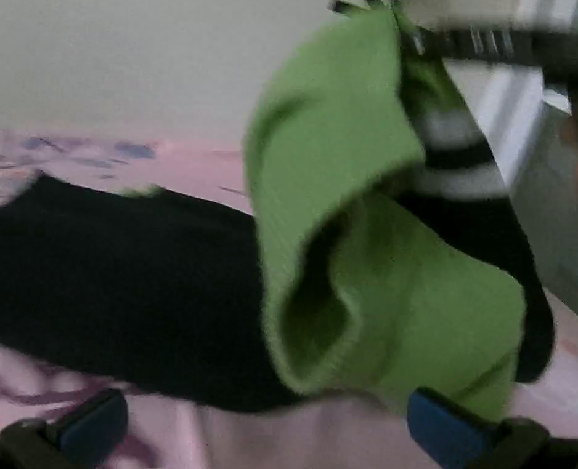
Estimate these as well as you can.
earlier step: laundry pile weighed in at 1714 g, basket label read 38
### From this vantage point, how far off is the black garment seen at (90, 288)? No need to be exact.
I'd say 26 centimetres.

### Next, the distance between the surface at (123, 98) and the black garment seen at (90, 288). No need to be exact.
36 centimetres

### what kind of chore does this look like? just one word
laundry

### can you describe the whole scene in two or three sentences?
a bunched green fabric and a black and white fabric hang from something at the top right, above a pinkish patterned surface. a dark black cloth is spread out on the left, with a pale cream wall behind. blue-tipped gripper fingers poke in at the bottom left and right.

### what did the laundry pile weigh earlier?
the laundry pile weighed 1714 g.

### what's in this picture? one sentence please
a green cloth and a black and white one hang down over a pink patterned surface, with a black cloth lying beside them.

